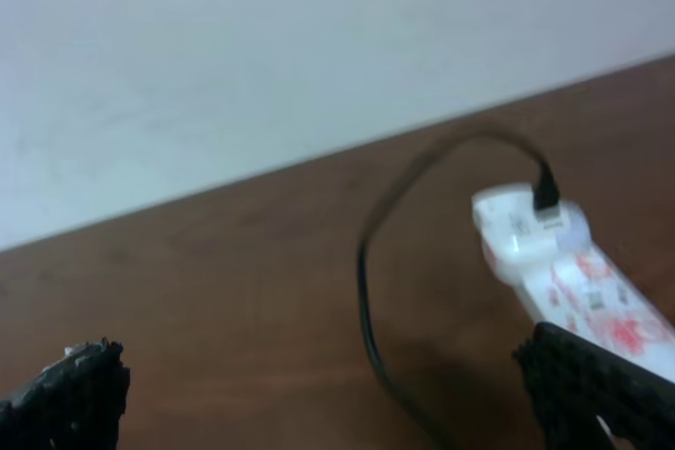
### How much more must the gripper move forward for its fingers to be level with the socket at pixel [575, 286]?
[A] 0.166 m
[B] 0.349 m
[A]

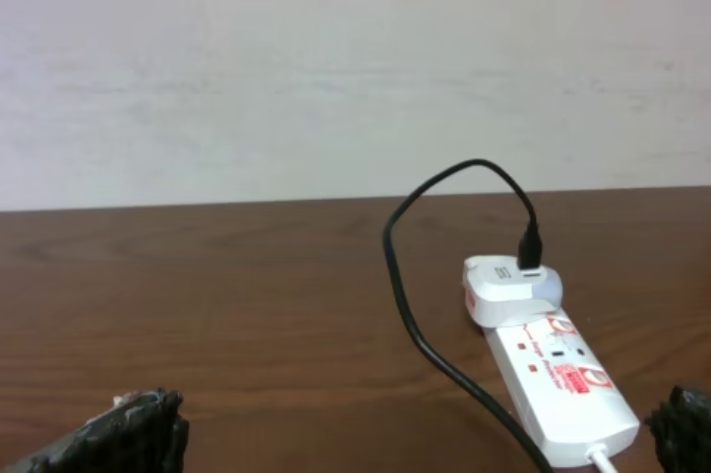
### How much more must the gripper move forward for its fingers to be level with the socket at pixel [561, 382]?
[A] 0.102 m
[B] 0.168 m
[B]

